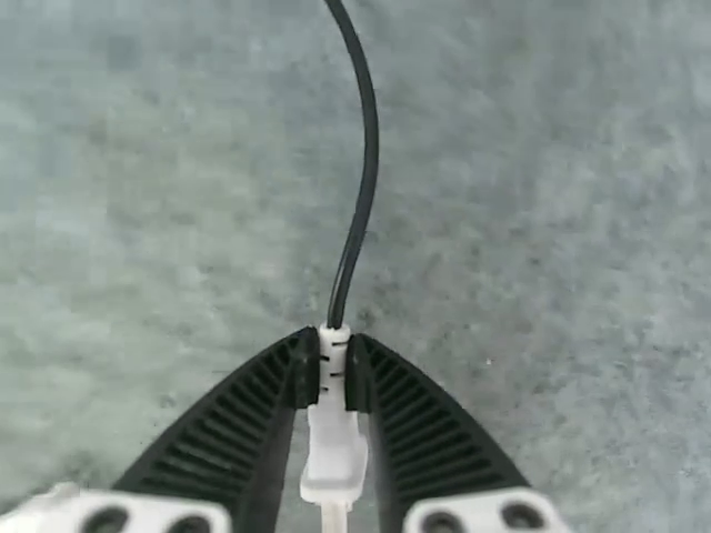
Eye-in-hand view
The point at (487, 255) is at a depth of 14.8 cm.
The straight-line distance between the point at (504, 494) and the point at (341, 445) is 5.9 cm.
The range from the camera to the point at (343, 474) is 13.0 cm.
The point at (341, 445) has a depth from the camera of 12.9 cm.
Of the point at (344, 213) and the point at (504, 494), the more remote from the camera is the point at (344, 213).
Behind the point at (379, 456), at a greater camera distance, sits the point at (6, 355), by 5.1 cm.
